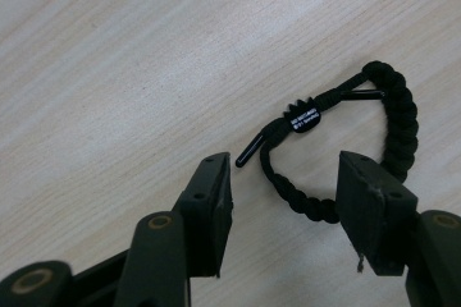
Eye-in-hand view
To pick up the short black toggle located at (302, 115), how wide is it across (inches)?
Around 0.5 in.
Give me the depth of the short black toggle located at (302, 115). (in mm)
Around 125 mm.
